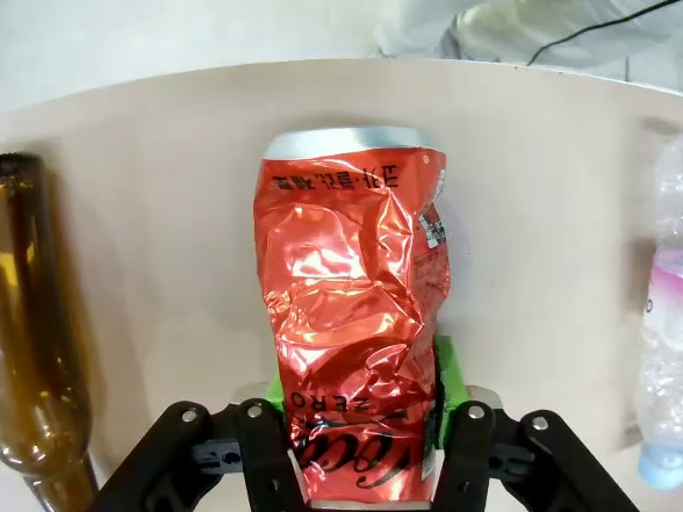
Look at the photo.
Prompt: Which sits closer to the camera, the point at (136, 127) or the red can at (352, 322), in this frame?
Response: red can at (352, 322)

Prompt: Taking the point at (518, 441) as the reference, how far behind it is the point at (500, 157) in depth (mm)?
Response: 49

Prompt: i need the depth for the point at (137, 510)
I need it in mm.
Response: 67

Prompt: Depth to the point at (49, 319), please. I need it in mm.
Response: 129

Prompt: Give me the range from the camera to the point at (321, 67). I need it in mm.
Response: 135

